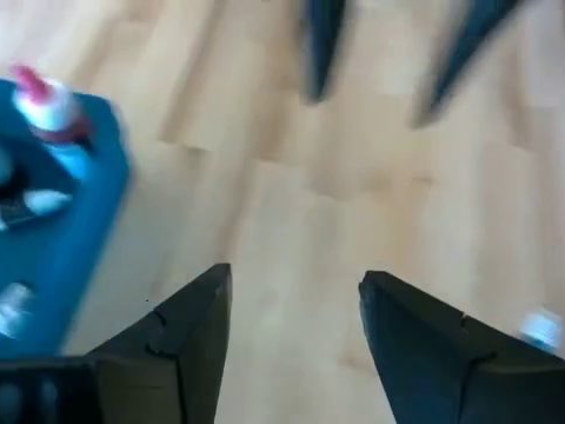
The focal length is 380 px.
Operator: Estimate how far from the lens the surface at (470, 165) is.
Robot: From where the picture was taken, the surface at (470, 165) is about 32.7 centimeters away.
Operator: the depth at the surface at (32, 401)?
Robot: The surface at (32, 401) appears at a camera distance of 3.4 centimeters.
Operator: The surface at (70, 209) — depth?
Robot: The range from the camera to the surface at (70, 209) is 28.7 centimeters.
